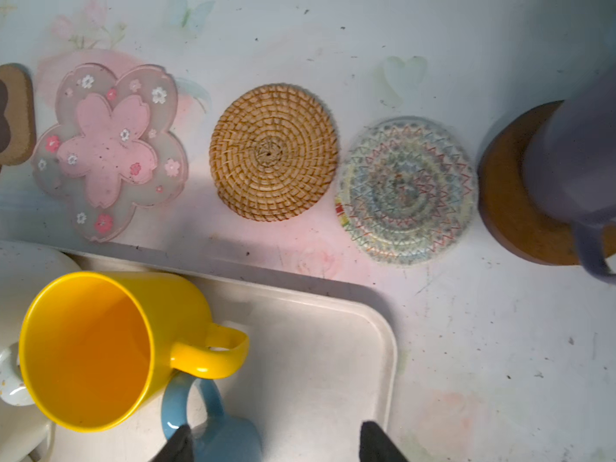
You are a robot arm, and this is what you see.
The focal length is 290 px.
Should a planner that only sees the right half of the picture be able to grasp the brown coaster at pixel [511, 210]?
yes
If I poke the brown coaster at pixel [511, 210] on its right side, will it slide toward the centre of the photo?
yes
